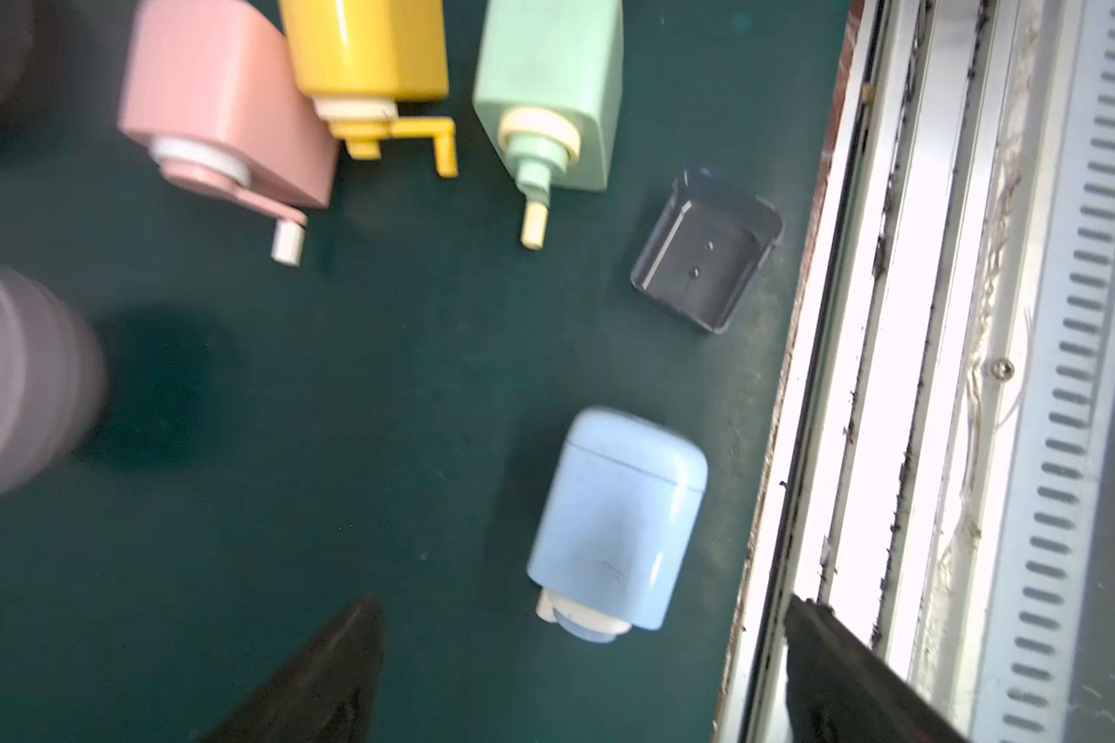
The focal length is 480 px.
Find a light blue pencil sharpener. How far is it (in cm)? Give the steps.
Location: (621, 509)
Edges: (545, 507), (684, 551)
Apparent size = √((684 - 545)² + (551 - 507)²) = 146 px
Actual size ≈ 5.2 cm
Distance from the camera = focal length × actual size / apparent size = 480 × 5.2 / 146 = 17.1 cm
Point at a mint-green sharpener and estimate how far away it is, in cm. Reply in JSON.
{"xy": [550, 70], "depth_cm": 18.6}
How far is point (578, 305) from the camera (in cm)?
25.6
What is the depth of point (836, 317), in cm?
24.7
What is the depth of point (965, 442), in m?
0.23
